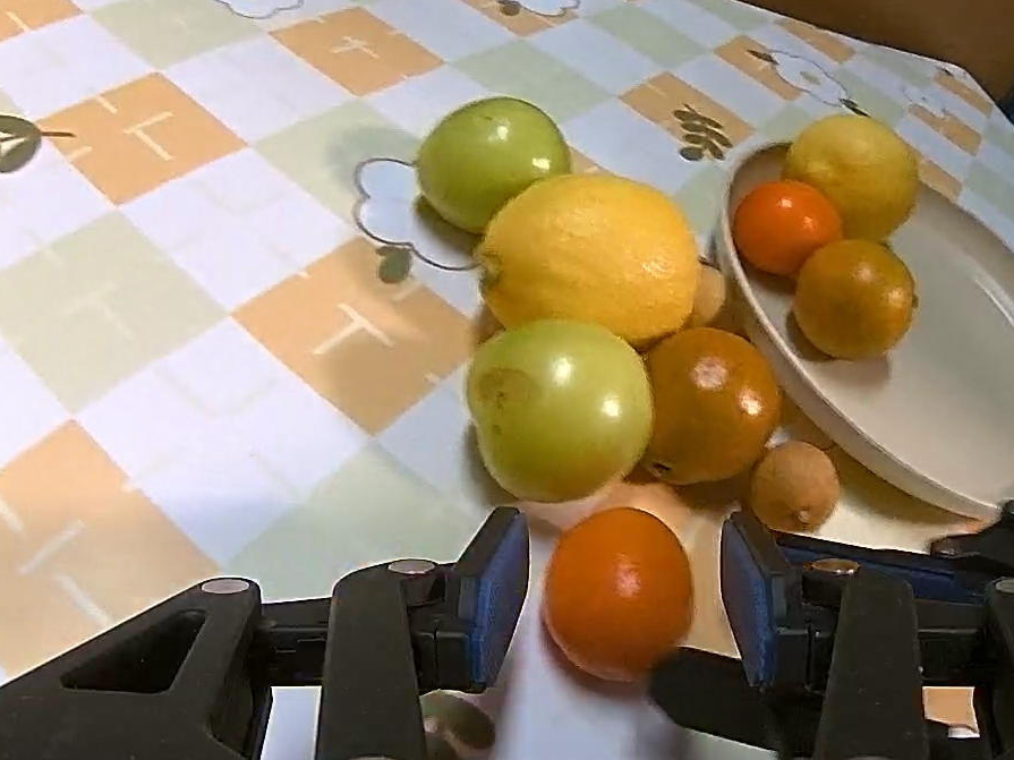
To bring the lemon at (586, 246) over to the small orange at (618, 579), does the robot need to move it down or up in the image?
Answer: down
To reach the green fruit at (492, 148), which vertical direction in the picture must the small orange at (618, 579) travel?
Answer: up
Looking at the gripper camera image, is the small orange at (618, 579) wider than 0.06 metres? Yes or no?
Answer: no
